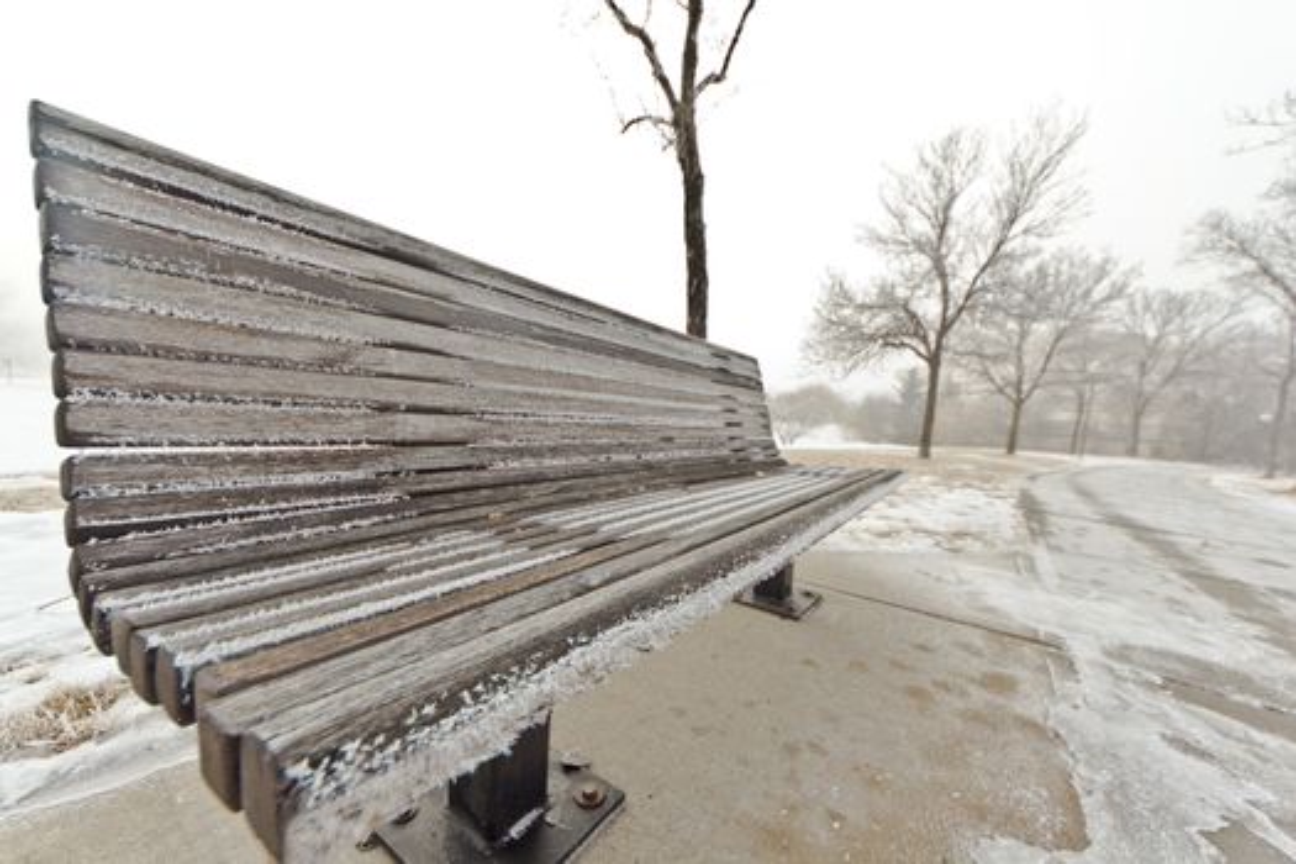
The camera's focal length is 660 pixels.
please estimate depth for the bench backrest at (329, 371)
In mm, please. Roughly 1022 mm.
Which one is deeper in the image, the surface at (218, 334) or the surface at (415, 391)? The surface at (415, 391) is the farther one.
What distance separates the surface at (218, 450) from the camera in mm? I'd estimate 888 mm.
